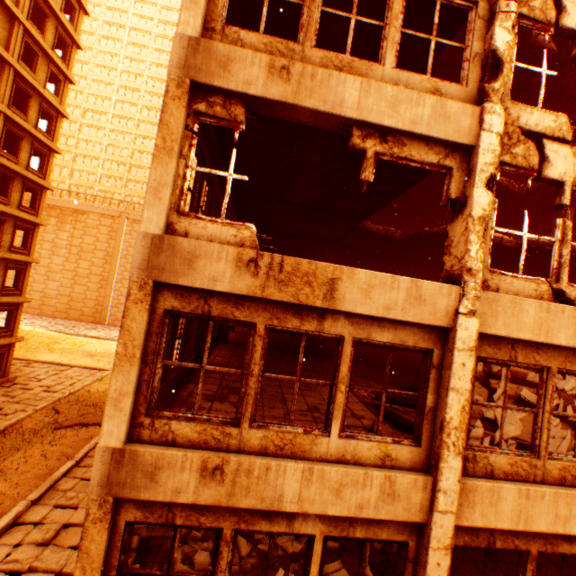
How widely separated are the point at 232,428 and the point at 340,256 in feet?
47.3

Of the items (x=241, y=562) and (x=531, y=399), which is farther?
(x=531, y=399)

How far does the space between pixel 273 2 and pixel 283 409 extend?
883 cm

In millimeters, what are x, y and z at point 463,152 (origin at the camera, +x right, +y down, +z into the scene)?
(2969, -2285, 4859)

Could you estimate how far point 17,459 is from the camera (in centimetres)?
1359

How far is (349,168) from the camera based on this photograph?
6645mm

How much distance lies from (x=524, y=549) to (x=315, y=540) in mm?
3567

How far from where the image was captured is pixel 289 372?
1008cm

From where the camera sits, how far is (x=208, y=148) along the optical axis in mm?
5988

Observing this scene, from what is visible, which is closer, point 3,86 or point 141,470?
point 141,470

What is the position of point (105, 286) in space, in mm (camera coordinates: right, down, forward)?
(-29287, -217, 46281)

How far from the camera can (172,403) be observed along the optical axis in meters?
5.83

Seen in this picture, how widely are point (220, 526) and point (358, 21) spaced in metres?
8.24

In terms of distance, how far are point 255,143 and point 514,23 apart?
506 cm

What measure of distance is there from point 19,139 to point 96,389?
19.0 meters

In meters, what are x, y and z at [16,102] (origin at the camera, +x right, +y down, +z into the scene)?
(-21.01, -14.39, 22.30)

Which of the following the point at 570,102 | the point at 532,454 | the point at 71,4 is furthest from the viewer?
the point at 71,4

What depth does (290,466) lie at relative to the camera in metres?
4.22

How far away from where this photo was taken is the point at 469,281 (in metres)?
4.59

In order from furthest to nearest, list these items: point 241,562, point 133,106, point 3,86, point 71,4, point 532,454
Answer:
point 133,106 > point 71,4 > point 3,86 > point 241,562 > point 532,454

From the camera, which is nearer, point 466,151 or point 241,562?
point 466,151

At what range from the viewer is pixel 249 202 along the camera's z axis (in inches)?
397

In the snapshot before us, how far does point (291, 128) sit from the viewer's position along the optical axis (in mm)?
5461
